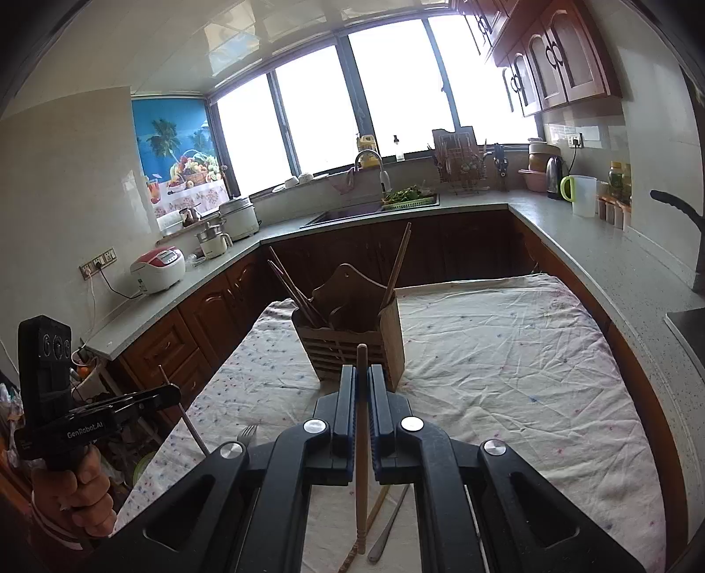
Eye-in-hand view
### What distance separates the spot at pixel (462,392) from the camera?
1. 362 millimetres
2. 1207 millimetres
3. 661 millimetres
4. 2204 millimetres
1.

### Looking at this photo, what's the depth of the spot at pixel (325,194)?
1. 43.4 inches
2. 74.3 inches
2.

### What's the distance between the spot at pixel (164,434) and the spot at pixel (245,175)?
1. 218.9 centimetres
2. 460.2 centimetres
1.

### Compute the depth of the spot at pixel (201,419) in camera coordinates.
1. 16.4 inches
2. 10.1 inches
1.

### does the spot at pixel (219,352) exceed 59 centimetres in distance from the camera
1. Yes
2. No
1.

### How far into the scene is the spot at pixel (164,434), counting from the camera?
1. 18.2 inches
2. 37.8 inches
2.

